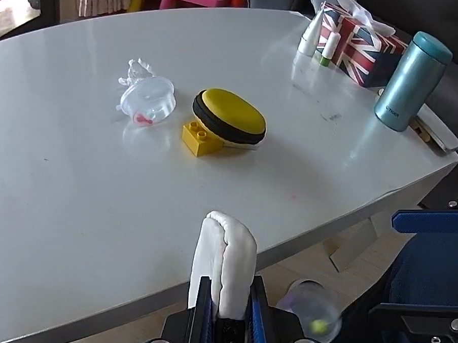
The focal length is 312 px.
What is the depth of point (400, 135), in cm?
43.2
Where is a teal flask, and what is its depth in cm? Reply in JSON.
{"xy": [412, 81], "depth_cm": 36.5}
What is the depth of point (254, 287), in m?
0.108
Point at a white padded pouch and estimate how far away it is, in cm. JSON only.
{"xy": [224, 268], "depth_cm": 10.4}
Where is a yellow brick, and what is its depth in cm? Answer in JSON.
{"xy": [199, 136], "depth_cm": 29.9}
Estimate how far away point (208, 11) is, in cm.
55.8
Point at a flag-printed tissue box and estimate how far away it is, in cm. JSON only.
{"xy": [358, 45], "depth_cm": 45.6}
